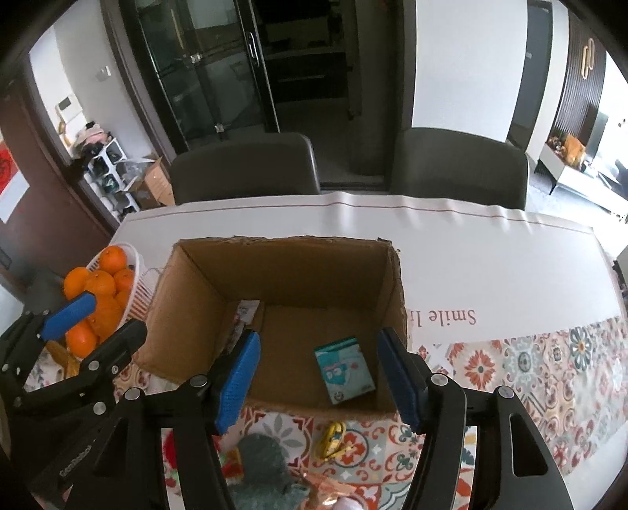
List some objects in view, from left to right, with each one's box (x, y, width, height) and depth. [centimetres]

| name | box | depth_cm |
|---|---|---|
| white plastic basket | [87, 243, 72, 86] | 33.5 |
| orange fruit | [98, 245, 29, 30] | 35.1 |
| orange fruit | [113, 268, 22, 25] | 34.8 |
| orange fruit | [115, 290, 15, 20] | 30.7 |
| brown cardboard box | [131, 158, 44, 51] | 132.1 |
| brown cardboard box | [137, 237, 270, 182] | 29.7 |
| dark gray chair | [169, 133, 151, 72] | 45.7 |
| teal packet | [314, 337, 62, 67] | 25.2 |
| small yellow toy | [317, 422, 37, 39] | 22.4 |
| dark gray chair | [390, 128, 139, 82] | 43.9 |

